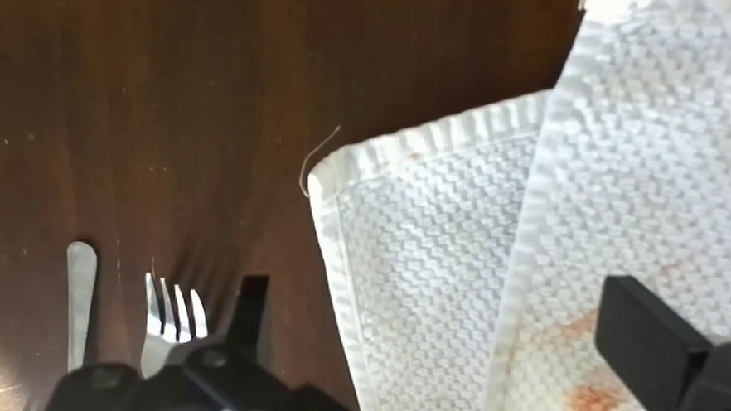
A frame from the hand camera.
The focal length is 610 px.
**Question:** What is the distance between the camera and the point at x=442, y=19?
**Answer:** Approximately 19.0 centimetres

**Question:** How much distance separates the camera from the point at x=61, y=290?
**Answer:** Approximately 24.9 centimetres

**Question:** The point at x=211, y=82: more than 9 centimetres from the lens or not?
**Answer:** Yes

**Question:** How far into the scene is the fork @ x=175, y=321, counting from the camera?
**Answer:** Approximately 24.1 centimetres

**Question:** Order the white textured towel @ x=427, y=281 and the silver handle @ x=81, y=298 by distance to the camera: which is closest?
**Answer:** The white textured towel

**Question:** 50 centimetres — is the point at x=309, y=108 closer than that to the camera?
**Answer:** Yes

